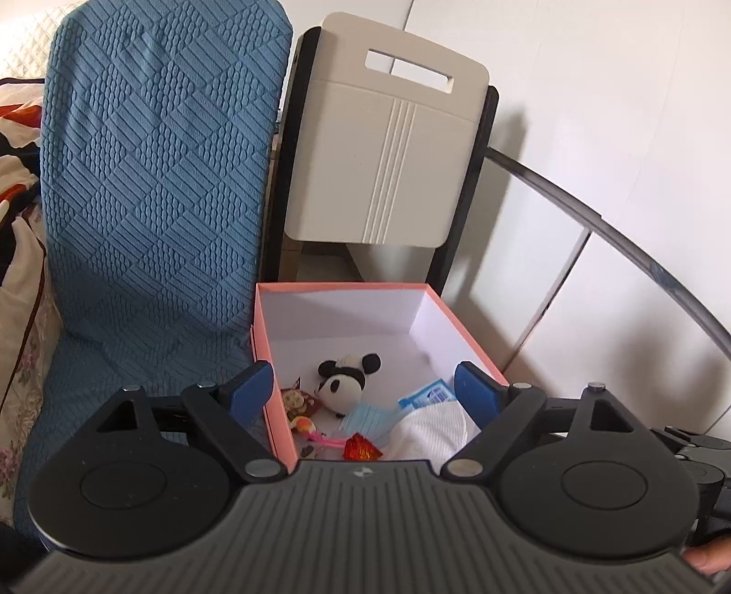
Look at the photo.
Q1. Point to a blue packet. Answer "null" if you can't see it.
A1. (x=427, y=393)

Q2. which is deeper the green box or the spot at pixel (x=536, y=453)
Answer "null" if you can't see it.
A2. null

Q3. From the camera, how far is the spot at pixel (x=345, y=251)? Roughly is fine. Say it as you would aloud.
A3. Sixty-one inches

